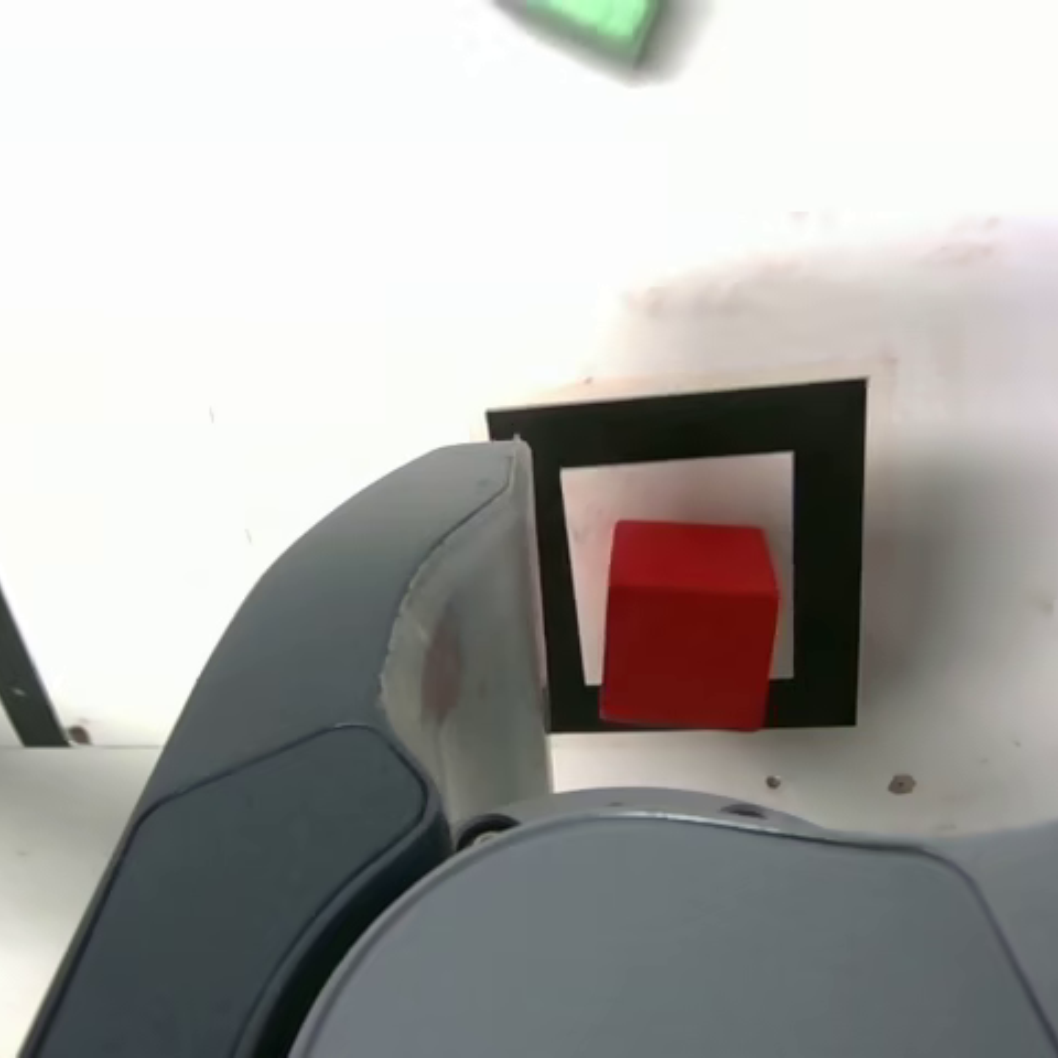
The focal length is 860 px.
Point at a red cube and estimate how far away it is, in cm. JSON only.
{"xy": [695, 600], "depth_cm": 20.3}
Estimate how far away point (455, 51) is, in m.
0.196
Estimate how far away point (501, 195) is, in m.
0.208
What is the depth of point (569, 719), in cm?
26.9
